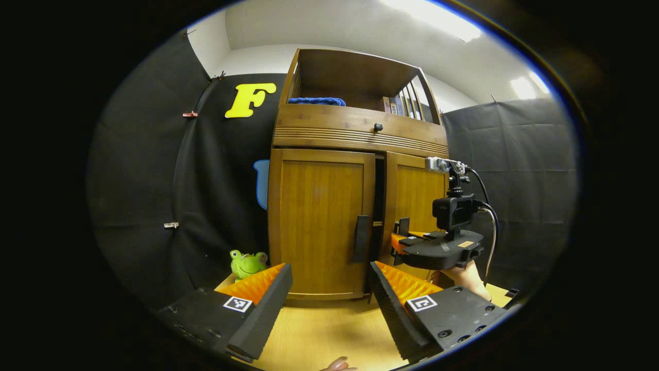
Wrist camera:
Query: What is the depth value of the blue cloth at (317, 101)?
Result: Somewhere near 47.4 cm.
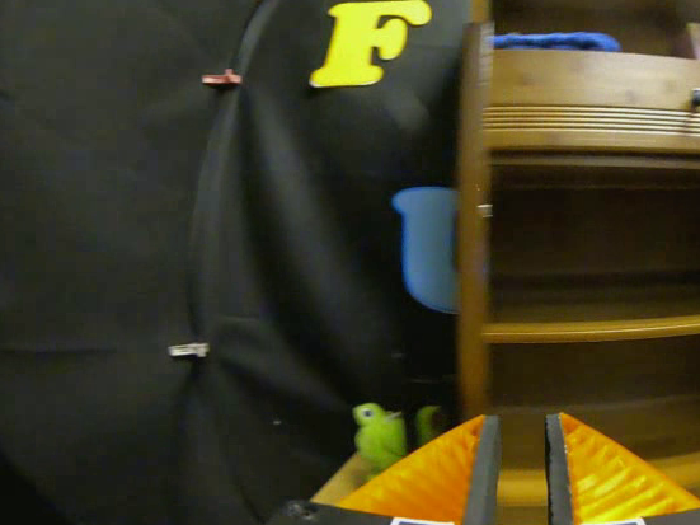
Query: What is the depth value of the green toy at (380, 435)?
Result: Somewhere near 56.7 cm.
